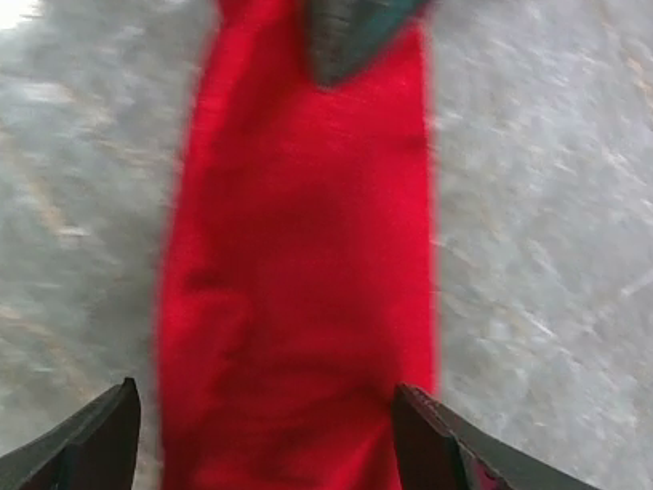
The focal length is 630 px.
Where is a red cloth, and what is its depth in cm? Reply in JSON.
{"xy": [298, 274], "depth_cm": 16.1}
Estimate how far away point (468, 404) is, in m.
0.20
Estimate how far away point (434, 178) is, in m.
0.17
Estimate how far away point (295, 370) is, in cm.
16.6
